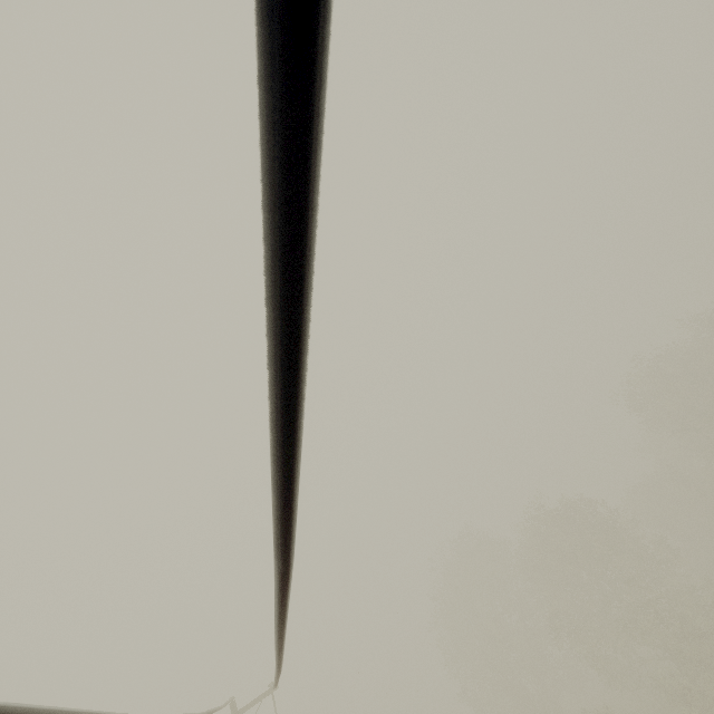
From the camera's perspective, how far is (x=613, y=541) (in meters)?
25.9

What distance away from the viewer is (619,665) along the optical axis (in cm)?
2517

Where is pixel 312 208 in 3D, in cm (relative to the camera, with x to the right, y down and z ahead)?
(-6, -20, 49)

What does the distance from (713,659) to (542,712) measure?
1159 cm

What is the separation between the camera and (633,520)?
2859 cm

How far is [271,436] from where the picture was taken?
2.69 feet

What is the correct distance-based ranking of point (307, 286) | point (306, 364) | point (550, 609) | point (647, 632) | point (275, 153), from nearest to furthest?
point (275, 153), point (307, 286), point (306, 364), point (647, 632), point (550, 609)

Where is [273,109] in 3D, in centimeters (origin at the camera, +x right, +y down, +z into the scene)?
(-9, -27, 40)

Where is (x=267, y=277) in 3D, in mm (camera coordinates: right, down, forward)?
(-136, -121, 542)

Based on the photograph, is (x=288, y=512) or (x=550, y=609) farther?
(x=550, y=609)

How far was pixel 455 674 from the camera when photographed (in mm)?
34906

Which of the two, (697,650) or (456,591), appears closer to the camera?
(697,650)

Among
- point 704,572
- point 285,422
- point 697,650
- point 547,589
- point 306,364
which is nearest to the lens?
point 306,364

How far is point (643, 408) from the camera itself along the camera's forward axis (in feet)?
107

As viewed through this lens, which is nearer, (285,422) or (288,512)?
(285,422)

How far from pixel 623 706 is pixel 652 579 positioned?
44.5ft
